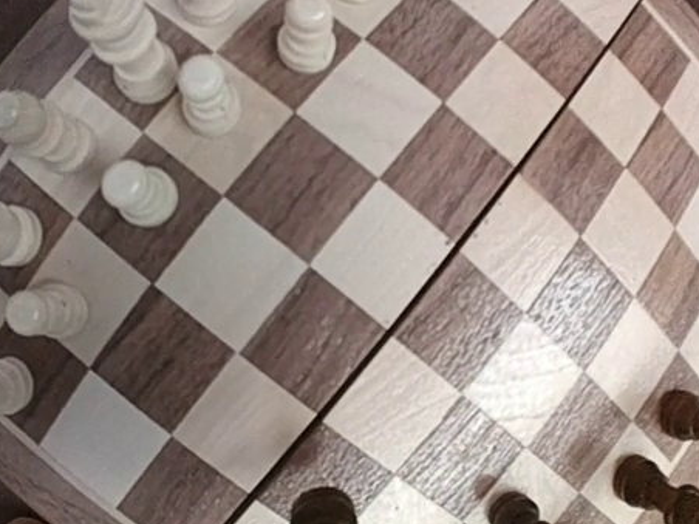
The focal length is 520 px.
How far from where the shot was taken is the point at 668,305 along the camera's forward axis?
15.8cm

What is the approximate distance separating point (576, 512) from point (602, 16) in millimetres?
171

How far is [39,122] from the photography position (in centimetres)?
10.0

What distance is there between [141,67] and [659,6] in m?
0.18

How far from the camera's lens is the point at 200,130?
0.436 feet

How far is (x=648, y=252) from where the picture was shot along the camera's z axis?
0.16 metres

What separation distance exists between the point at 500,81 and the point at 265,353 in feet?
0.35

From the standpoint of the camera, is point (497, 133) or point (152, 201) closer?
point (152, 201)

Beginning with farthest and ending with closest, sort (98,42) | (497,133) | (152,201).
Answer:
(497,133) → (152,201) → (98,42)

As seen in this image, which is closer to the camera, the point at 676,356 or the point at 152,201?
the point at 152,201

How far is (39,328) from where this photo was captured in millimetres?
108

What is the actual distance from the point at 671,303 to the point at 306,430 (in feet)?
0.43

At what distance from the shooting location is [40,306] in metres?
0.11

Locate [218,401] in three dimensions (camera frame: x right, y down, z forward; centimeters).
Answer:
(-3.6, 3.8, 13.6)

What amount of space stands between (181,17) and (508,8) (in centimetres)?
10.0

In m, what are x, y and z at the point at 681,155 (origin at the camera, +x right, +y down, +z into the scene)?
(0.118, -0.040, 0.159)

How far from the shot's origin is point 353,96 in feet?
0.47

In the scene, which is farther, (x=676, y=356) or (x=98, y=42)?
(x=676, y=356)

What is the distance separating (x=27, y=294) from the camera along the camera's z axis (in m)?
0.11

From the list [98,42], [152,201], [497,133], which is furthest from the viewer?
[497,133]

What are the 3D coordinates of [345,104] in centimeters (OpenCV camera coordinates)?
(-0.1, -4.4, 14.2)

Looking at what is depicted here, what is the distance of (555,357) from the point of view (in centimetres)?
15.0

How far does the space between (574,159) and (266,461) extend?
0.13m
